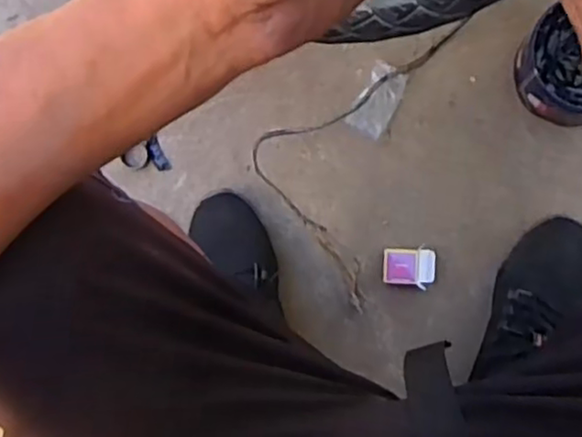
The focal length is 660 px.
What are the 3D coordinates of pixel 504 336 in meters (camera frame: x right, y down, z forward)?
(0.215, 0.118, 0.659)

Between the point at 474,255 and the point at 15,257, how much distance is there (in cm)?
55.5

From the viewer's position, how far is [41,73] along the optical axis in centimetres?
24.3

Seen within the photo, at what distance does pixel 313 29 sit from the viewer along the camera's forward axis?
268 millimetres

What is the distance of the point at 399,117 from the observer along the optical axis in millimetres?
758

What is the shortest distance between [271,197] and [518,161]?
0.934 feet

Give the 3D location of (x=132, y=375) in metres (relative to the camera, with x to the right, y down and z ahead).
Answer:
(-0.087, 0.086, 0.367)

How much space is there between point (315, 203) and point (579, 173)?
0.30 m

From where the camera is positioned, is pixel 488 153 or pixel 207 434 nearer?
pixel 207 434

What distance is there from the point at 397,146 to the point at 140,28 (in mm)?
549

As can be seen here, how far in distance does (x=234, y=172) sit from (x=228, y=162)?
1.3 cm

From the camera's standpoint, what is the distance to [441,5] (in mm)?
450

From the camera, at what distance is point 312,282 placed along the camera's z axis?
2.506 ft

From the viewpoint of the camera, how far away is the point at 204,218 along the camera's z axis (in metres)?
0.75

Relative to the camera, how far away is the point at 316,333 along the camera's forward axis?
76.4 cm

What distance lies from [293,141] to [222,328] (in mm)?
418

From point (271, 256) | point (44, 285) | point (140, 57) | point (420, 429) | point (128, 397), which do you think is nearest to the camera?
point (140, 57)

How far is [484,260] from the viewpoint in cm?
74.3

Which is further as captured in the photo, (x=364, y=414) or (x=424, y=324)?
(x=424, y=324)

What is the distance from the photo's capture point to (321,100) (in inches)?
30.28

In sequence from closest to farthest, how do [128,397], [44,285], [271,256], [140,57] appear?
[140,57] → [44,285] → [128,397] → [271,256]

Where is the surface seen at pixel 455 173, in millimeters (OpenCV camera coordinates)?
(190, -51, 755)
